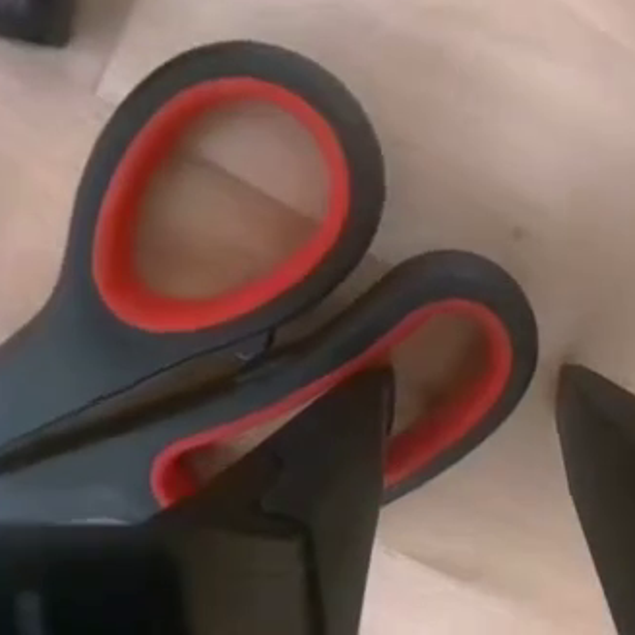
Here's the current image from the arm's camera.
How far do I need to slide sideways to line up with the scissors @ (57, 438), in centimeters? left: 6.5
